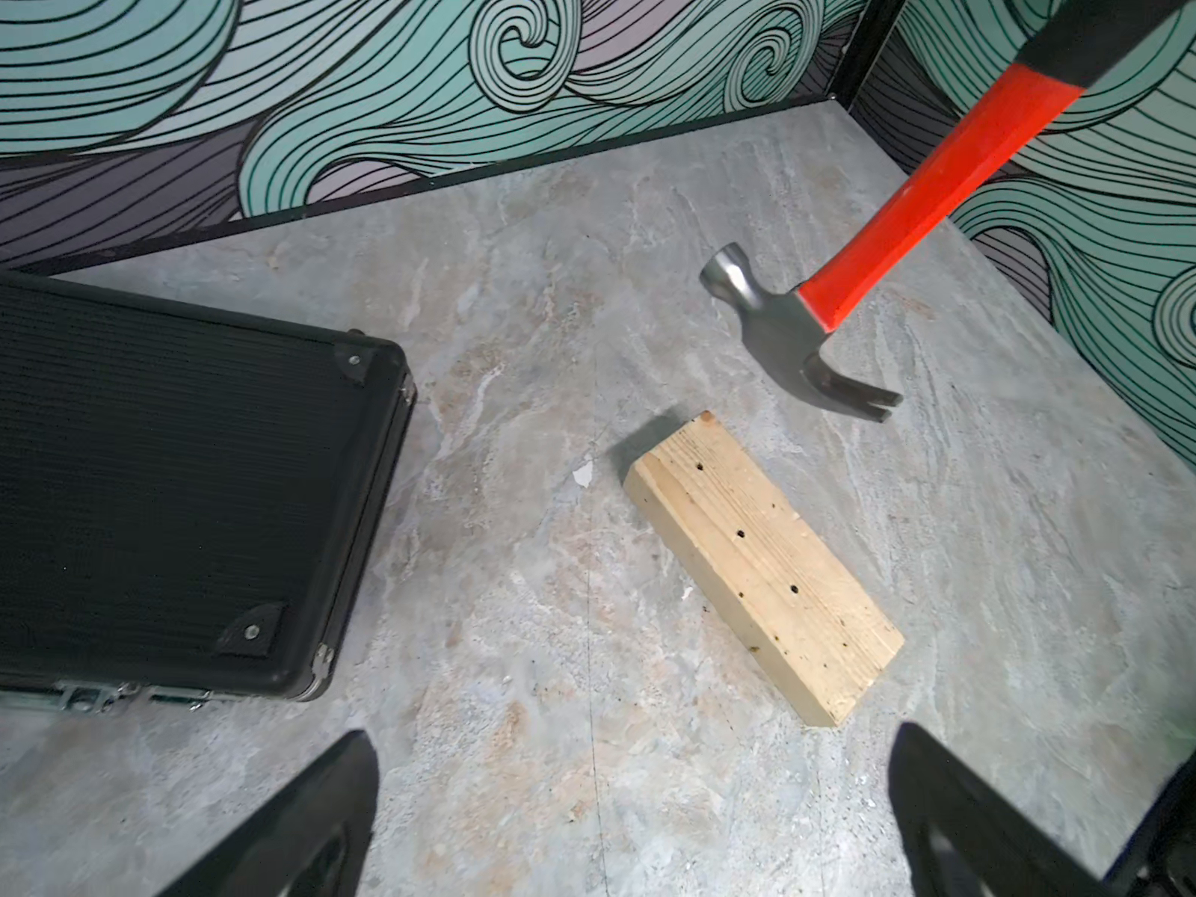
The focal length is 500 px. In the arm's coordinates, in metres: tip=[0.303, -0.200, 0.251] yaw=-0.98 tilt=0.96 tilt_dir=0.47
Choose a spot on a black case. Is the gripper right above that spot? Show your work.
Black case: at (142, 497)
Spot straight below the gripper: (566, 743)
Error right in the image ≈ -0.242 m
Error up in the image ≈ 0.112 m
Image right, in the arm's axes = (cos(yaw), sin(yaw)) = (cos(-0.98), sin(-0.98)) = (0.557, -0.830)
Image up, in the arm's axes = (-sin(yaw), cos(yaw)) = (0.830, 0.557)
Move = error right * image right + error up * image up = -0.242 * (0.557, -0.830) + 0.112 * (0.830, 0.557) = (-0.042, 0.263) m
Goal = tip + move = (0.303, -0.200) + (-0.042, 0.263) = (0.261, 0.063) m
Length of the move = sqrt((-0.042)^2 + 0.263^2) = 0.266 m
Lined up (within 0.02 m)? 0.266 >= 0.02, so no
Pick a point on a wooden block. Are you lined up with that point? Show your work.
Wooden block: at (768, 567)
Spot straight below the gripper: (566, 743)
Error right in the image ≈ 0.126 m
Error up in the image ≈ 0.097 m
Image right, in the arm's axes = (cos(yaw), sin(yaw)) = (cos(-0.98), sin(-0.98)) = (0.557, -0.830)
Image up, in the arm's axes = (-sin(yaw), cos(yaw)) = (0.830, 0.557)
Move = error right * image right + error up * image up = 0.126 * (0.557, -0.830) + 0.097 * (0.830, 0.557) = (0.151, -0.051) m
Goal = tip + move = (0.303, -0.200) + (0.151, -0.051) = (0.454, -0.251) m
Length of the move = sqrt(0.151^2 + (-0.051)^2) = 0.159 m
Lined up (within 0.02 m)? 0.159 >= 0.02, so no
